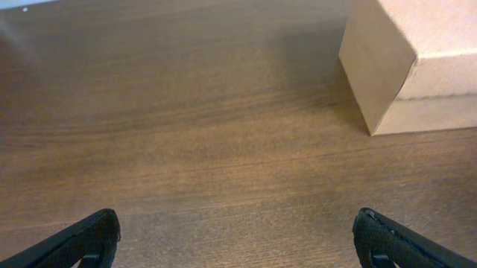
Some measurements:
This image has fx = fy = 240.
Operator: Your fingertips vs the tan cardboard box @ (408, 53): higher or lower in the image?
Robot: In the image, the fingertips appear lower than the tan cardboard box @ (408, 53).
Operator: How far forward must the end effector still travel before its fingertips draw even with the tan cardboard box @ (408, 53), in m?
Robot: Looks like 0.113 meters.
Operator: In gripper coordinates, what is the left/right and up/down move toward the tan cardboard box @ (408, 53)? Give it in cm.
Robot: Move the gripper 12.4 centimeters to the right and 4.9 centimeters up.
